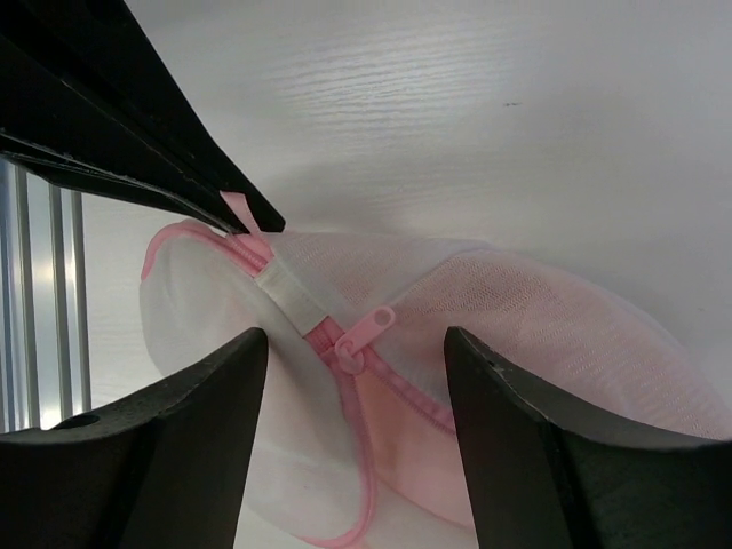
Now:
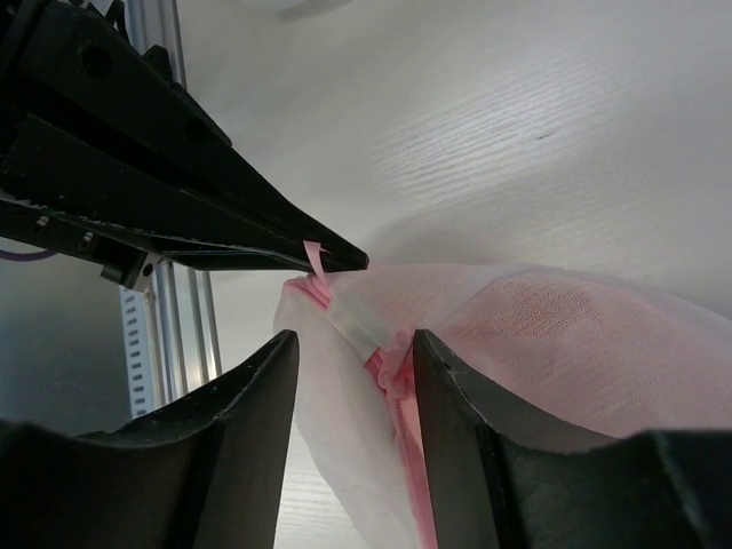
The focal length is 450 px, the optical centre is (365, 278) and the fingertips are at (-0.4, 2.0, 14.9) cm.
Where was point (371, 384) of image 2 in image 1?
[310, 355]
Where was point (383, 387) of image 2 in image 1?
[331, 360]
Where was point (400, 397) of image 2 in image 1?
[357, 373]
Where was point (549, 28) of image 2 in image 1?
out of view
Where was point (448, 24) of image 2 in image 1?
out of view
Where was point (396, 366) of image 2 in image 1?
[362, 343]
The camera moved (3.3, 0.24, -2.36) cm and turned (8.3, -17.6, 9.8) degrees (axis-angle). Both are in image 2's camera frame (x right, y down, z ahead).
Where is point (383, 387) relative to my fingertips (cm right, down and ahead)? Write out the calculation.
Match in image 1: (331, 360)
Lens distortion: small
With the camera's turn undone = (331, 360) rotated by (-8.3, 17.6, -9.8) degrees = (494, 426)
Disparity in x = 494 - 383 = 111 px
Pixels from centre = 494 - 365 = 129 px
Depth = (focal length * move right - pixels from centre * move ahead) / disparity = (450 * 3.3 - 129 * (-2.36)) / 111 = (1485 - (-304.44)) / 111 = 1789.44 / 111 = 16.1 cm
Right of the camera = (x - centre x) * depth / focal length = (383 - 365) * 16.1 / 450 = 0.6 cm
Down from the camera = (y - centre y) * depth / focal length = (387 - 278) * 16.1 / 450 = 3.9 cm
From the fingertips = (right, down, depth) - fingertips = (0.6, 3.9, 16.1) - (-0.4, 2.0, 14.9) = (1.0, 1.9, 1.2) cm
Would the fingertips close on that exact spot? no
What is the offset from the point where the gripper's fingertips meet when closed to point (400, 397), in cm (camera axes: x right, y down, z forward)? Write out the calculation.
Match in image 1: (357, 373)
Lens distortion: small
With the camera's turn undone = (357, 373) rotated by (-8.3, 17.6, -9.8) degrees = (526, 438)
Disparity in x = 526 - 400 = 126 px
Pixels from centre = 526 - 365 = 161 px
Depth = (focal length * move right - pixels from centre * move ahead) / disparity = (450 * 3.3 - 161 * (-2.36)) / 126 = (1485 - (-379.96)) / 126 = 1864.96 / 126 = 14.8 cm
Right of the camera = (x - centre x) * depth / focal length = (400 - 365) * 14.8 / 450 = 1.2 cm
Down from the camera = (y - centre y) * depth / focal length = (397 - 278) * 14.8 / 450 = 3.9 cm
From the fingertips = (right, down, depth) - fingertips = (1.2, 3.9, 14.8) - (-0.4, 2.0, 14.9) = (1.6, 1.9, -0.1) cm
Would the fingertips close on that exact spot? maybe
